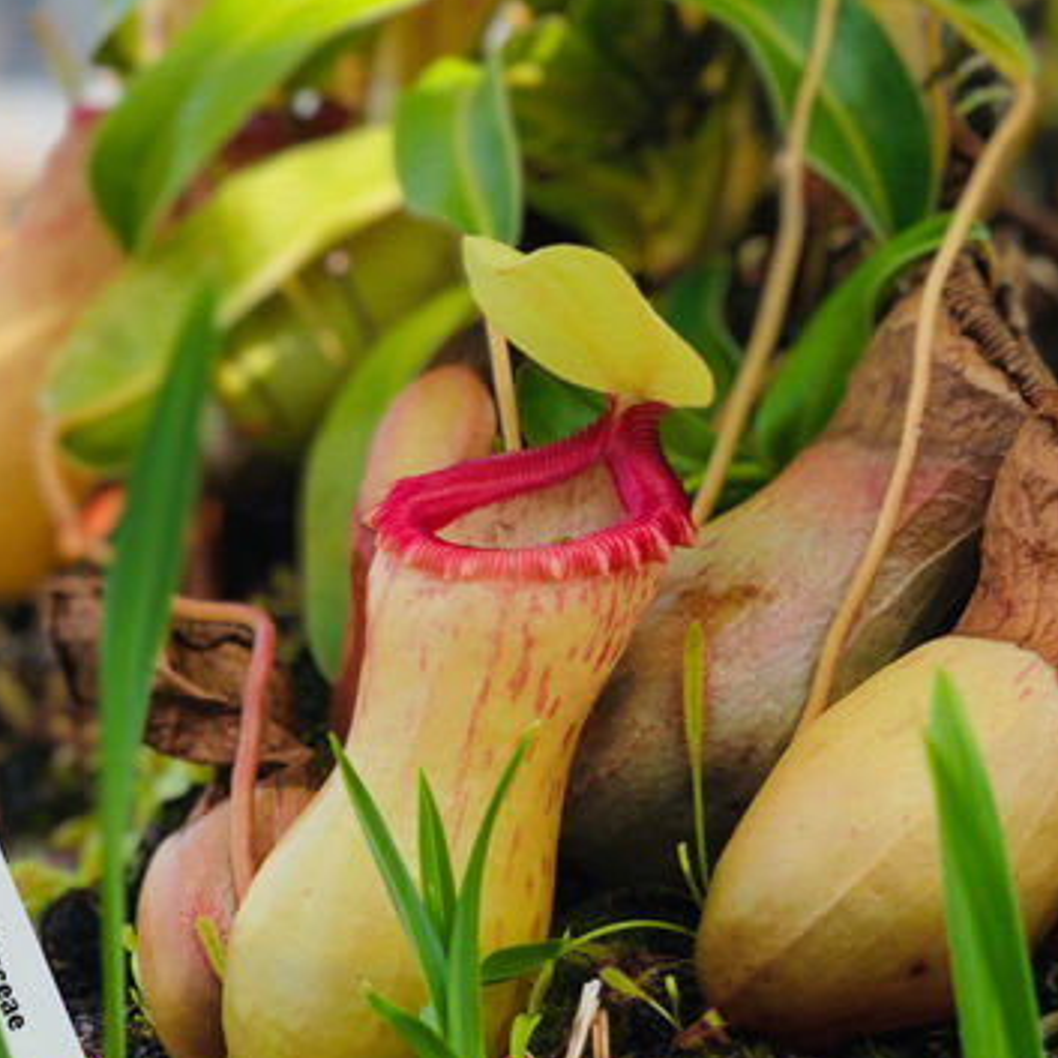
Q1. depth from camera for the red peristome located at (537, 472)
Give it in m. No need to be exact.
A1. About 0.49 metres from the camera.

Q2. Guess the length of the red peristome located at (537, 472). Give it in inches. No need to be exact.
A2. I'd put the red peristome located at (537, 472) at 2 inches.

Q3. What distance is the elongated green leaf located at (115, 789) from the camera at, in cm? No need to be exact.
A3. It's roughly 37 centimetres from the lens.

